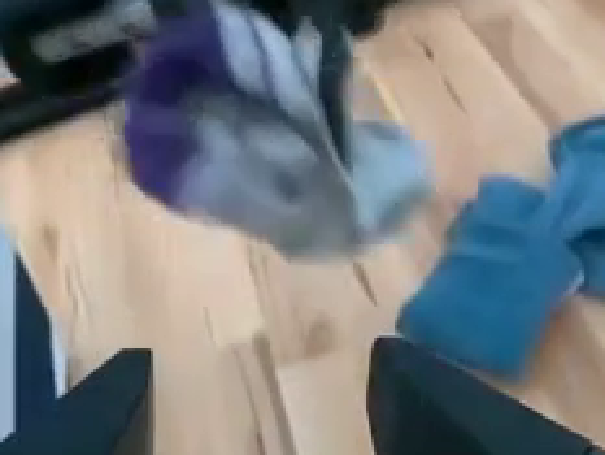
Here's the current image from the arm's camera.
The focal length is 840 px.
deeper object, pixel (390,326) vs pixel (468,386):
Pixel (390,326)
camera-to-pixel (224,253) distance:
0.60 m
pixel (390,326) to pixel (209,230) straight line:
0.17 m
closer one (pixel (27,105), pixel (209,230)):
Pixel (209,230)
pixel (434,341) observed depth:
0.48 m
measured depth of pixel (401,365):
0.10 m
spatial distance pixel (468,386) to pixel (224,253):
0.51 m
Euclidean pixel (27,105)–pixel (401,365):
0.75 m
